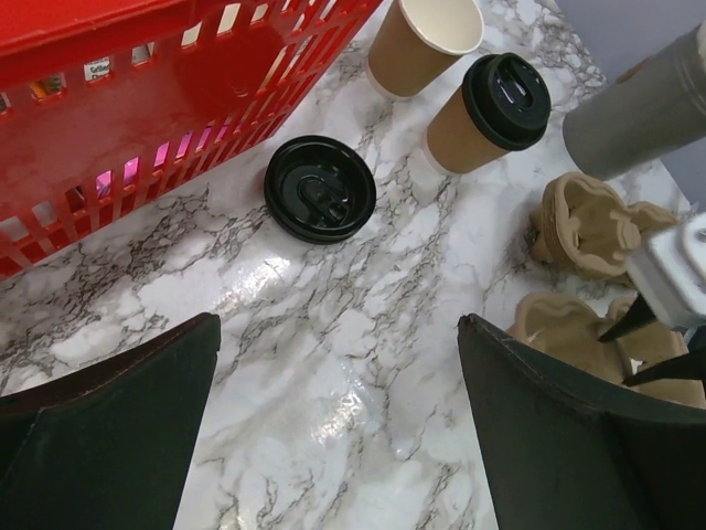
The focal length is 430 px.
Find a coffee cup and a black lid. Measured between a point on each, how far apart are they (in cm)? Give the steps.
Coffee cup: pixel (496, 115), depth ≈ 35.1 cm
Black lid: pixel (320, 187), depth ≈ 36.2 cm
Offset across the image ≈ 15.5 cm
Depth offset = 36.2 − 35.1 = 1.1 cm
Distance = √(offset across the image² + depth offset²) = √(15.5² + 1.1²) = 15.5 cm
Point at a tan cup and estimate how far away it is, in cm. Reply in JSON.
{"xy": [425, 35], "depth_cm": 35.2}
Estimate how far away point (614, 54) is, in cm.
61.8
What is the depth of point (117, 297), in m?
0.293
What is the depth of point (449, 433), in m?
0.376
